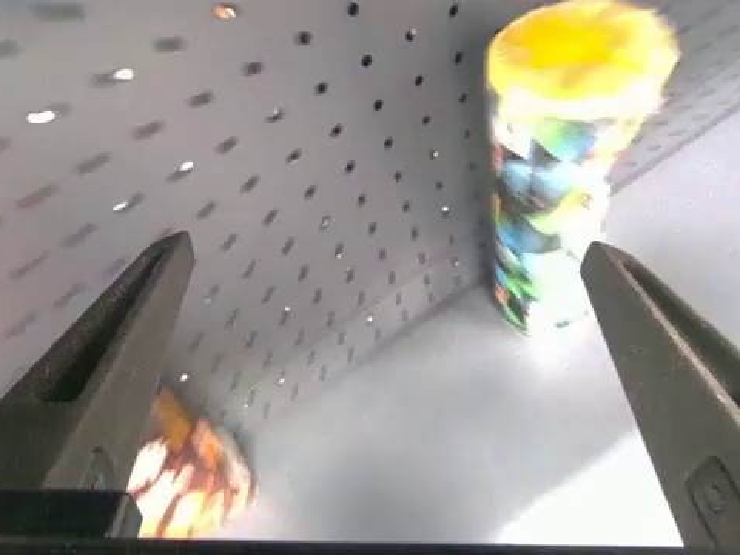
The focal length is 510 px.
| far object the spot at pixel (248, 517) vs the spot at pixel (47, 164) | the spot at pixel (248, 517) |
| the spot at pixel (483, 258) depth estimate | 39 cm |
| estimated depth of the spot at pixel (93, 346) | 9 cm |
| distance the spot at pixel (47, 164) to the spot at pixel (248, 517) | 26 cm |
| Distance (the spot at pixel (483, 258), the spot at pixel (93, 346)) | 33 cm |
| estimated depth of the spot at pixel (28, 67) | 17 cm |
